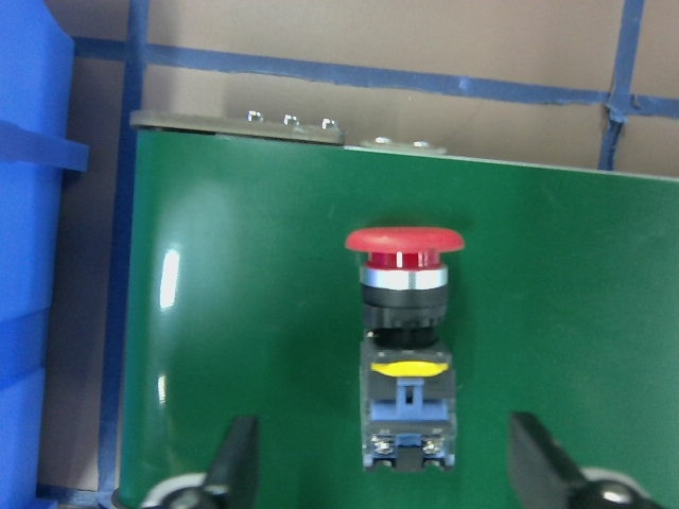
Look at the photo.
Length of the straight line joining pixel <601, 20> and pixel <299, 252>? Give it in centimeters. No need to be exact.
My estimate is 20 centimeters.

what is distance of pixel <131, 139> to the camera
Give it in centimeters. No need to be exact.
About 25 centimeters from the camera.

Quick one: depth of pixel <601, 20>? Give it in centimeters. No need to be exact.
Maybe 25 centimeters.

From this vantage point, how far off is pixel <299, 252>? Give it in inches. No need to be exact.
I'd say 7 inches.

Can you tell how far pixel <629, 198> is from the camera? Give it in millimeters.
Looks like 184 millimeters.

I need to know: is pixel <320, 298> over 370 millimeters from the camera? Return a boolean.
false

